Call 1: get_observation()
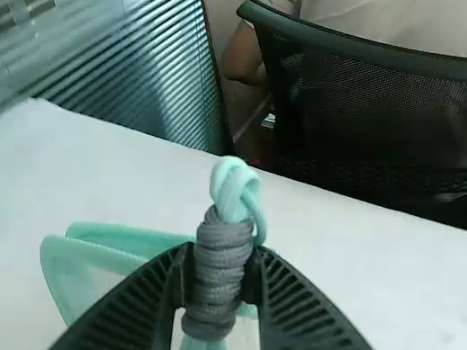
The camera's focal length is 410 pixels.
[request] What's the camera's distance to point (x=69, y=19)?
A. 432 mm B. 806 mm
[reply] B
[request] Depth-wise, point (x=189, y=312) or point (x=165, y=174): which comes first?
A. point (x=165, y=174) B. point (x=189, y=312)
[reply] B
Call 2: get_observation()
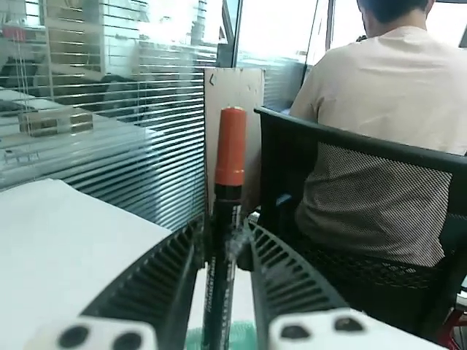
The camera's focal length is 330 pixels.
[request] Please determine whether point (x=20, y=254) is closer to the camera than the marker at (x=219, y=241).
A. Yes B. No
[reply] B
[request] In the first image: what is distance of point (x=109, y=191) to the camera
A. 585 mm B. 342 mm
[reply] A
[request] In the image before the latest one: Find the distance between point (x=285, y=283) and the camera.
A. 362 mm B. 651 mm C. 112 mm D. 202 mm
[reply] C
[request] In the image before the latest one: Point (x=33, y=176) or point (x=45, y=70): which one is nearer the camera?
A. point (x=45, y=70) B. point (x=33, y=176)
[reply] B
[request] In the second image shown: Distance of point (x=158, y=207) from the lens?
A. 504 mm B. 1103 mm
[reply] B
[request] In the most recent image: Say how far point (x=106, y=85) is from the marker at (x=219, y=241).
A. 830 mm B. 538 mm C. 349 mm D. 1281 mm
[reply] A
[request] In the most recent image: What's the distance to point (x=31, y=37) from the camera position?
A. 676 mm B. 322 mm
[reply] A
